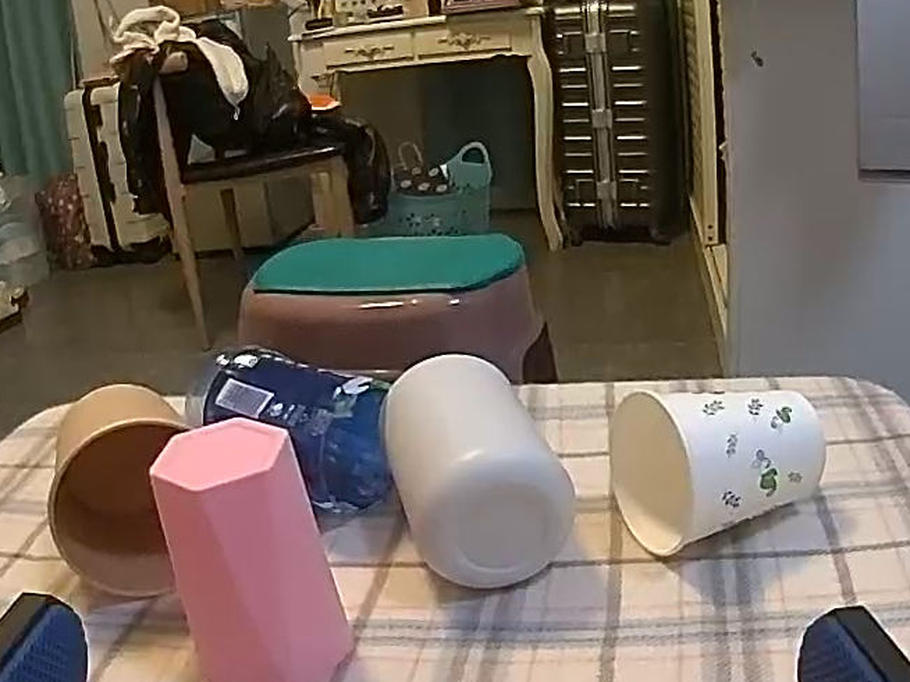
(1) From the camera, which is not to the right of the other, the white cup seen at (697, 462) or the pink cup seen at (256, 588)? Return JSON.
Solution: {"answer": "the pink cup"}
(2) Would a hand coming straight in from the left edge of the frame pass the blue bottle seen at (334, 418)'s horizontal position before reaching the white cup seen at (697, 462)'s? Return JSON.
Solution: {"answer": "yes"}
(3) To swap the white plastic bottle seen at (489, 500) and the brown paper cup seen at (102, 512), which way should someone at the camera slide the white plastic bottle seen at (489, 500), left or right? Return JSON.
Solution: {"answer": "left"}
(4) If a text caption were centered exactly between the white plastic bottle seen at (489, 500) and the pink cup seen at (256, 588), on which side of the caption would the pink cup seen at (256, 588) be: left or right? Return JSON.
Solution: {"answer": "left"}
